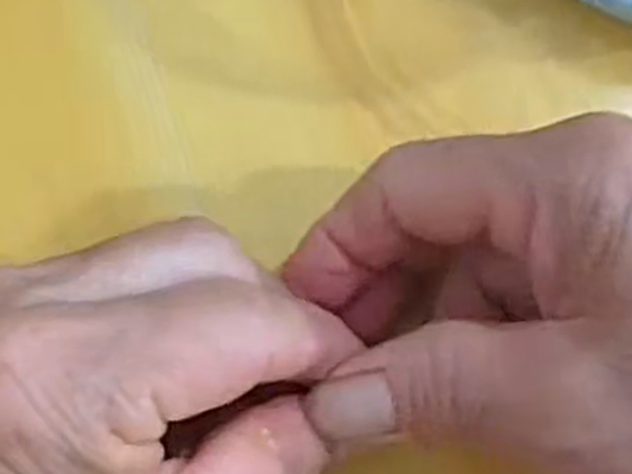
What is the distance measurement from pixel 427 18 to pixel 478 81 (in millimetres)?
23

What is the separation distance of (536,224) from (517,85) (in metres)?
0.08

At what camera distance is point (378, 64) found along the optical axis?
251mm

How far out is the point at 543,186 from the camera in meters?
0.17

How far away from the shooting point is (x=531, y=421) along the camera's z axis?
6.80 inches

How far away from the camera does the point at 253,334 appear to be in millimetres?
180

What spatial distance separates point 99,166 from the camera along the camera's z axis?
0.795 feet

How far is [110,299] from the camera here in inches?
6.91

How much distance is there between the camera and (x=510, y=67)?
25.0cm

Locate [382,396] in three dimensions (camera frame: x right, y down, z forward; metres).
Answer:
(0.014, 0.032, 0.196)

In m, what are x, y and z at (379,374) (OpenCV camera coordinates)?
(0.013, 0.028, 0.197)

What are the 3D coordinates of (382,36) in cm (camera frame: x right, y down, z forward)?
(1.8, -5.4, 25.3)

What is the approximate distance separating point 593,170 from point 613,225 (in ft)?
0.03

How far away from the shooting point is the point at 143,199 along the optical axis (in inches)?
9.49

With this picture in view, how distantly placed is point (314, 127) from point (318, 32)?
2.7cm

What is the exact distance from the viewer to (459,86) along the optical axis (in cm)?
24.9
